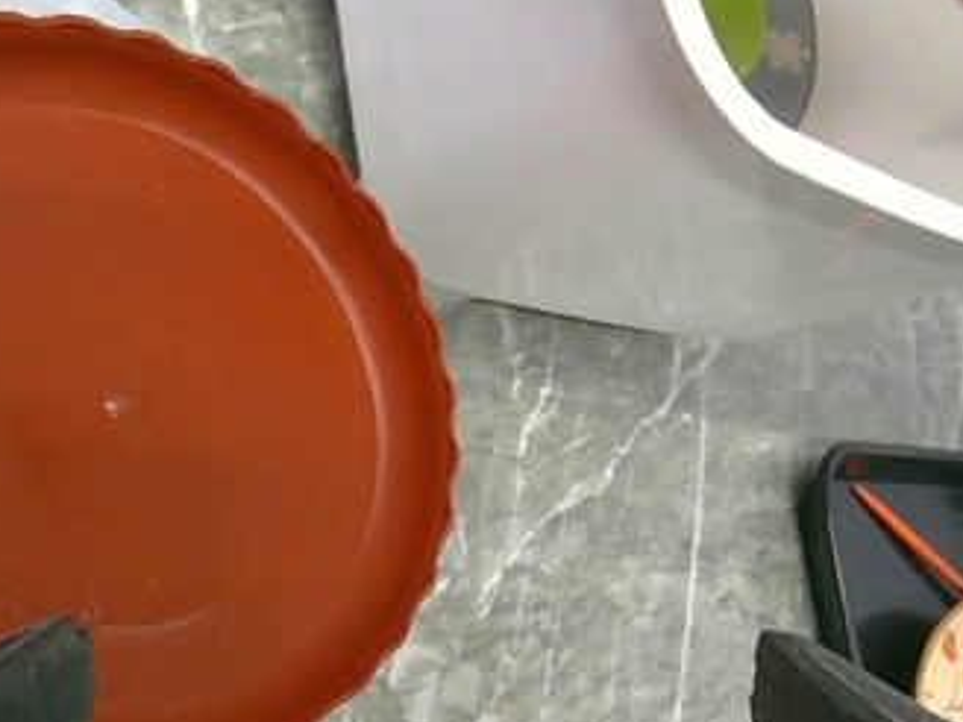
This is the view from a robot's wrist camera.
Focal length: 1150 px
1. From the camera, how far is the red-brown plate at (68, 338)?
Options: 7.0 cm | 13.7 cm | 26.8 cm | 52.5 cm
26.8 cm
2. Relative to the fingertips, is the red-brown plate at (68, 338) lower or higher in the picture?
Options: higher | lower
higher
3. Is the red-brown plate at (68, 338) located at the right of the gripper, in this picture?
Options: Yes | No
No
